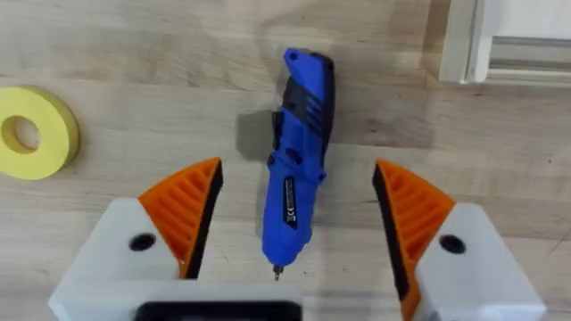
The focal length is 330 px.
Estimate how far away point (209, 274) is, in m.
0.362
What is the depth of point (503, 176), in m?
0.336
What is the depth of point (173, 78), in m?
0.314
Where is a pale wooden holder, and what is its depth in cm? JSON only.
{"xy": [500, 40], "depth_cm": 25.0}
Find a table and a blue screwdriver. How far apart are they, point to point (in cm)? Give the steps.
Table: at (134, 45), depth ≈ 30.7 cm
Blue screwdriver: at (299, 169), depth ≈ 29.5 cm
Offset in the image plane ≈ 19.4 cm
Depth offset = 30.7 - 29.5 = 1.2 cm
Straight-line distance = √(offset in the image plane² + depth offset²) = √(19.4² + 1.2²) = 19.4 cm
